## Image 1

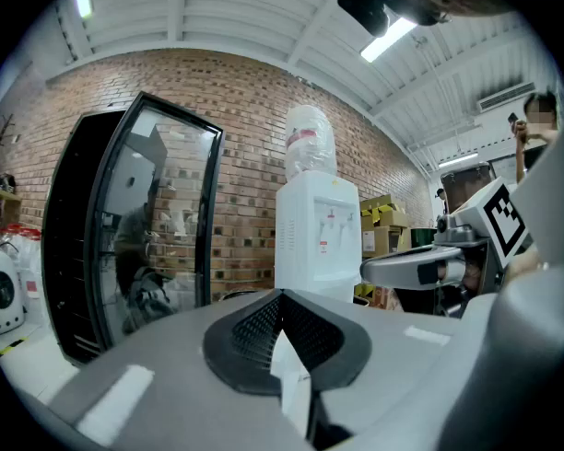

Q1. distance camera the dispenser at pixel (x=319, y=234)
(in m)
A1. Approx. 0.502 m

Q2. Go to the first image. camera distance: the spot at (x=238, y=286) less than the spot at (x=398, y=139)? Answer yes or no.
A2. Yes

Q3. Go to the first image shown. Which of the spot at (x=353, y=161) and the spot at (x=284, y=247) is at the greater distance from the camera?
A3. The spot at (x=353, y=161)

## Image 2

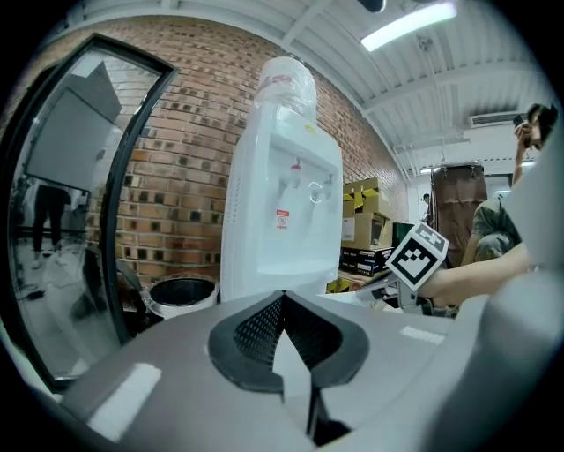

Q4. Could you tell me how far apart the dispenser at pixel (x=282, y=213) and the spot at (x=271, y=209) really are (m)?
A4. Approx. 0.031 m

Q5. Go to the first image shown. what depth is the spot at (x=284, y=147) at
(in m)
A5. Approx. 0.938 m

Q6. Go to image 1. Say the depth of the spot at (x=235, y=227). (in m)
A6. Approx. 0.747 m

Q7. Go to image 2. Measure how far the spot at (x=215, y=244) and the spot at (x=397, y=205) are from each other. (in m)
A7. Approx. 3.560 m

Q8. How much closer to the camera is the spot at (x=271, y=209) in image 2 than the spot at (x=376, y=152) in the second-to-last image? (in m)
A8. 1.336 m

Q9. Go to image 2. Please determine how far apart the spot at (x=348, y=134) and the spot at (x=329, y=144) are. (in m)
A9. Approx. 1.357 m

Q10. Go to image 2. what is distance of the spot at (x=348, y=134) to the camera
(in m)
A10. Approx. 1.260 m

